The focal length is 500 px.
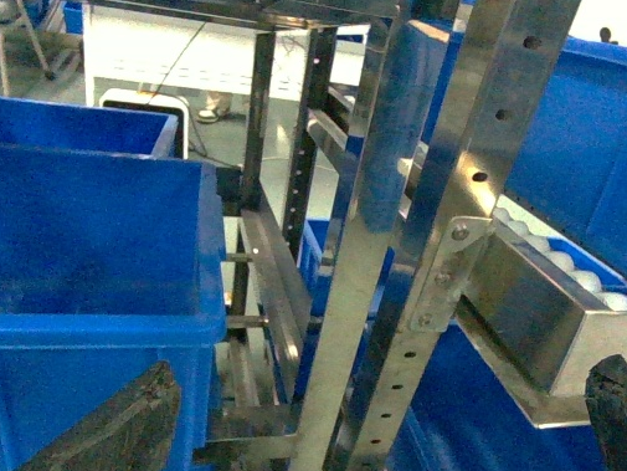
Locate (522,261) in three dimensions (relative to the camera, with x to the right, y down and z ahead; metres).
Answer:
(0.156, 0.019, 0.362)

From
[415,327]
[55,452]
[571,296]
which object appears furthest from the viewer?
[415,327]

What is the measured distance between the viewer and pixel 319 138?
2.895 ft

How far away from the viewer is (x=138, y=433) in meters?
0.083

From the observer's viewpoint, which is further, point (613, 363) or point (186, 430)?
point (186, 430)

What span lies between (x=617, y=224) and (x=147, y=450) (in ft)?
1.368

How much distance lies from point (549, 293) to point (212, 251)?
0.839 feet

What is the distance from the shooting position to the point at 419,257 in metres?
0.403

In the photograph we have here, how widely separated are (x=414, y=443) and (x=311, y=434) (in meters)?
0.254

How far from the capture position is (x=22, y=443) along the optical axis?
0.333m

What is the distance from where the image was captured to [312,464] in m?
0.499

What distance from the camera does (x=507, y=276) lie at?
1.244 ft

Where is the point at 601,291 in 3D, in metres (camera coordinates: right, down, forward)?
(0.221, 0.043, 0.368)

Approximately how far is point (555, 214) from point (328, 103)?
23.72 inches

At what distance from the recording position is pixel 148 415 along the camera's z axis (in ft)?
0.281

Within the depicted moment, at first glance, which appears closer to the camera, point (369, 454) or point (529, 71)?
point (529, 71)

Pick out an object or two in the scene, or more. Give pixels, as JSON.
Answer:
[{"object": "big bin", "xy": [70, 256]}]

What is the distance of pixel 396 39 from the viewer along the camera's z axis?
10.57 inches
